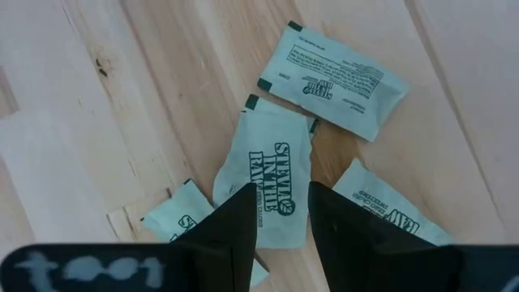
Q1. how should u move the fingers to reach the green packet at pixel [318, 74] (side, height, depth)
A) 1.5 cm right / 4.6 cm down / 2.5 cm forward
B) 1.5 cm right / 4.6 cm up / 2.5 cm forward
A1. B)

Q2. how do i move the hand so it points straight at the sweetener packet at pixel [268, 161], left/right and up/down
A2. 0.7 cm left / 1.0 cm up

Q3. how far till the fingertips are even with the green-and-white Stevia packet at pixel [359, 186]
A3. 0.7 cm

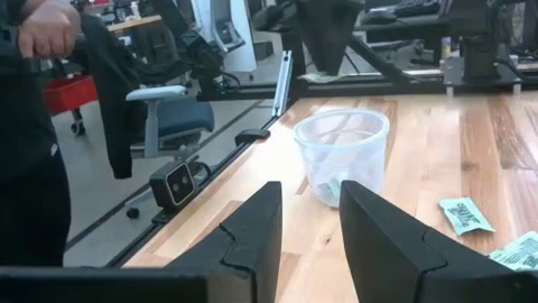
Q4. how should u move the fingers to reach the sweetener packet at pixel [526, 254] (side, height, depth)
A) 19.1 cm left / 13.9 cm up / 14.2 cm forward
B) 19.1 cm right / 13.9 cm up / 14.2 cm forward
C) 19.1 cm left / 13.9 cm down / 14.2 cm forward
D) 19.1 cm right / 13.9 cm down / 14.2 cm forward
A4. D)

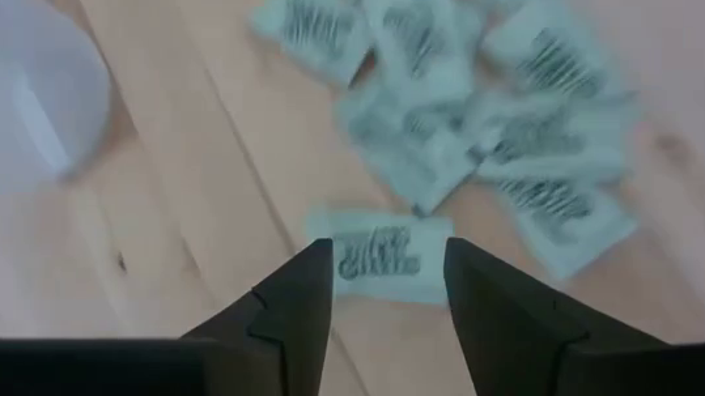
Q5. how should u move the fingers to reach the green packet at pixel [305, 20] (side, height, depth)
A) 3.0 cm left / 5.6 cm up / 10.7 cm forward
B) 3.0 cm left / 5.6 cm down / 10.7 cm forward
C) 3.0 cm right / 5.6 cm down / 10.7 cm forward
D) 3.0 cm right / 5.6 cm up / 10.7 cm forward
A5. A)

